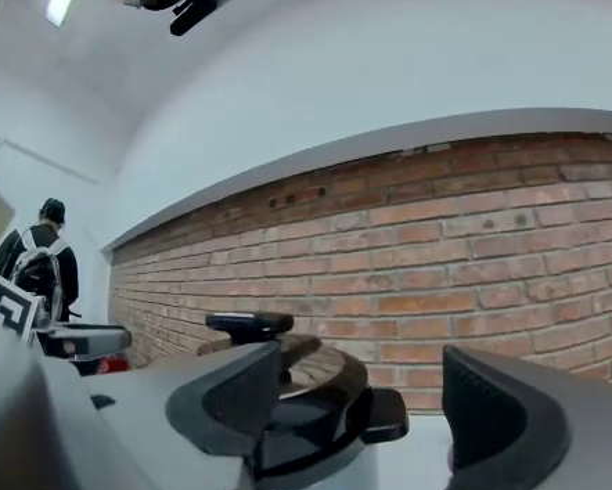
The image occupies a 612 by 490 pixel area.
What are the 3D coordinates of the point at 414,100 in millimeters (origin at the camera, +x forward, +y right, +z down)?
(374, 226, -333)

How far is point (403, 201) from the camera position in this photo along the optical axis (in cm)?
48.4

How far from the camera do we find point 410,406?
0.37 m

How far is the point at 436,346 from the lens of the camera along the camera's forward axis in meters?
0.37

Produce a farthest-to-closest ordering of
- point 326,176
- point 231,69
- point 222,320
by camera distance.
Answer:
point 231,69 > point 326,176 > point 222,320

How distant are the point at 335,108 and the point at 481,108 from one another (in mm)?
346

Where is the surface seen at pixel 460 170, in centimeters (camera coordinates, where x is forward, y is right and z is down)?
(41.6, 37.6, -19.4)

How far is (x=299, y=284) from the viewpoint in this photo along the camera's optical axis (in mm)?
597

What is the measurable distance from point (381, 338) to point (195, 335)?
76.0 cm

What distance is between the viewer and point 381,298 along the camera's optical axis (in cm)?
46.4

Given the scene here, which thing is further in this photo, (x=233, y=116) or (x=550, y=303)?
(x=233, y=116)

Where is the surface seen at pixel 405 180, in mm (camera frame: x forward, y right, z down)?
(493, 252, -173)

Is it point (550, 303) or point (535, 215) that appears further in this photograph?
point (535, 215)

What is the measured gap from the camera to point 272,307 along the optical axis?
0.63 m

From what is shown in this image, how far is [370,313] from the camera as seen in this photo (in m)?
0.47

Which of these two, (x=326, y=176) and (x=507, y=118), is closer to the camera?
(x=507, y=118)

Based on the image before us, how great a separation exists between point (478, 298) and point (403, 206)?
0.28 metres

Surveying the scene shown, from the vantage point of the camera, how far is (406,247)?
18.00 inches

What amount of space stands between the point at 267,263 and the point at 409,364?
49.5 centimetres

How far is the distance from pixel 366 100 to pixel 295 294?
543 mm

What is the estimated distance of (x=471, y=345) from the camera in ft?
1.08

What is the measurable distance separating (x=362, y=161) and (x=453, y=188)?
0.27 meters

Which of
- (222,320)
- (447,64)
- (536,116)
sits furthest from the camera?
(447,64)
